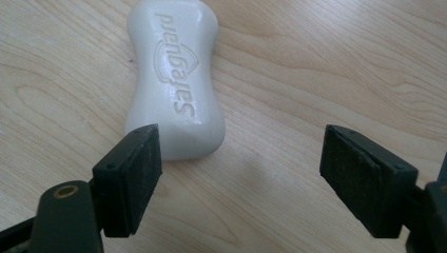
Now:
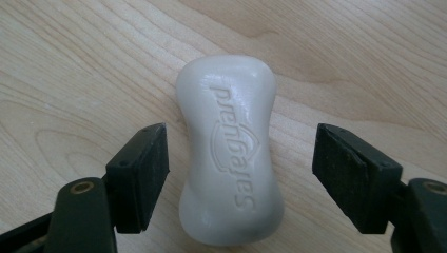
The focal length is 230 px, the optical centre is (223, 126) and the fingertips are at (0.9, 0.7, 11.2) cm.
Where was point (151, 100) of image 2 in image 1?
[105, 42]
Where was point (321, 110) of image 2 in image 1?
[262, 58]
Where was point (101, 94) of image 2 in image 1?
[57, 34]
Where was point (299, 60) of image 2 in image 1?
[243, 17]
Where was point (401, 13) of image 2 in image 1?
out of view
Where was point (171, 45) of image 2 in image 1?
out of view
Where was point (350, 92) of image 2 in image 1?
[287, 44]
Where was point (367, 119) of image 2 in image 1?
[303, 68]
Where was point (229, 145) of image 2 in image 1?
[170, 60]
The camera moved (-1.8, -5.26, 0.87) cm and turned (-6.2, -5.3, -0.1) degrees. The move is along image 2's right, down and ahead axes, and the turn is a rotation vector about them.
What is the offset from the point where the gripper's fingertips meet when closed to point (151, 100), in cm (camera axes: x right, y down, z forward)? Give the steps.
In image 1: (105, 42)
Lens distortion: small
Corrected for the turn = (105, 42) rotated by (6.2, 5.3, 0.1) degrees = (126, 17)
Disparity in y = 17 − 100 = -83 px
Pixels from centre = 17 − 126 = -109 px
Depth = (focal length × move down − pixels from centre × move ahead) / disparity = (230 × (-5.26) − (-109) × 0.87) / (-83) = (-1209.8 − (-94.83)) / (-83) = -1114.97 / (-83) = 13.4 cm
Right of the camera = (x − centre x) × depth / focal length = (151 − 223) × 13.4 / 230 = -4.2 cm
Down from the camera = (y − centre y) × depth / focal length = (100 − 126) × 13.4 / 230 = -1.5 cm
Offset = (right, down, depth) − fingertips = (-4.2, -1.5, 13.4) − (0.9, 0.7, 11.2) = (-5.1, -2.2, 2.2) cm
Would closing now pinch that exact spot? no
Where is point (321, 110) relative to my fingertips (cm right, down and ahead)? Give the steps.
In image 1: (262, 58)
Lens distortion: small
Corrected for the turn = (262, 58) rotated by (6.2, 5.3, 0.1) degrees = (286, 28)
Disparity in y = 28 − 110 = -82 px
Pixels from centre = 28 − 126 = -98 px
Depth = (focal length × move down − pixels from centre × move ahead) / disparity = (230 × (-5.26) − (-98) × 0.87) / (-82) = (-1209.8 − (-85.26)) / (-82) = -1124.54 / (-82) = 13.7 cm
Right of the camera = (x − centre x) × depth / focal length = (321 − 223) × 13.7 / 230 = 5.8 cm
Down from the camera = (y − centre y) × depth / focal length = (110 − 126) × 13.7 / 230 = -1.0 cm
Offset = (right, down, depth) − fingertips = (5.8, -1.0, 13.7) − (0.9, 0.7, 11.2) = (4.9, -1.7, 2.5) cm
Would closing now pinch that exact spot? no
